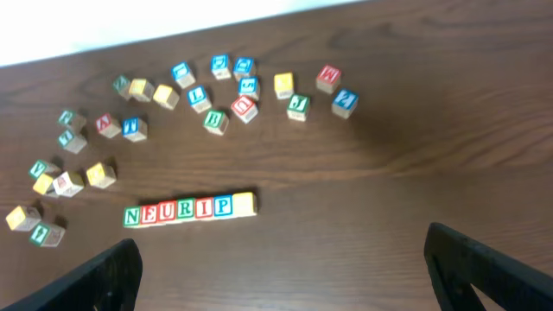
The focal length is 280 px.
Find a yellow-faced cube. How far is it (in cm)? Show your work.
Pixel: (100, 173)
Opposite edges: (94, 165), (107, 185)
Size in pixels = sqrt((107 - 94)**2 + (185 - 165)**2) = 24 px
Physical size ~ 4.1 cm
Depth = focal length * physical size / size in pixels = 280 * 4.1 / 24 = 47.8 cm
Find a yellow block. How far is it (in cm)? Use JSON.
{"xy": [282, 78], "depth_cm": 47.2}
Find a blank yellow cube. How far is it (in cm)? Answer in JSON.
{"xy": [166, 96], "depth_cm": 50.5}
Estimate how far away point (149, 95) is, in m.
0.542
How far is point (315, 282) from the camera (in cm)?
38.9
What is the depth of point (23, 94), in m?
0.620
